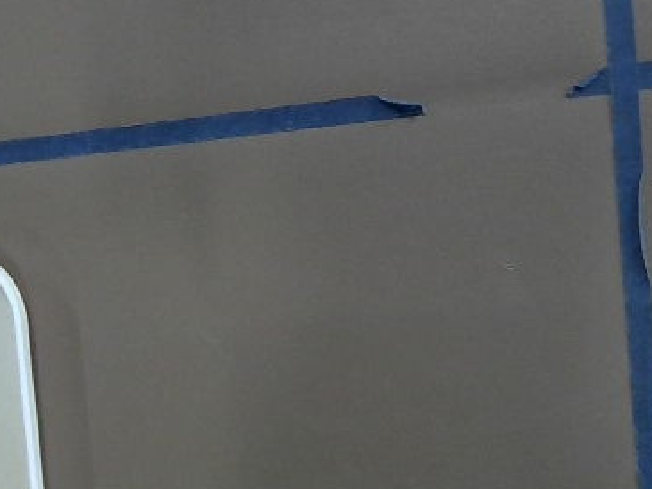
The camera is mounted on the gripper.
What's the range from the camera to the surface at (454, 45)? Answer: Around 311 mm.
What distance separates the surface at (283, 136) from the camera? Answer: Around 326 mm.
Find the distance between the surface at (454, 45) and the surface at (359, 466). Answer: Around 167 mm.
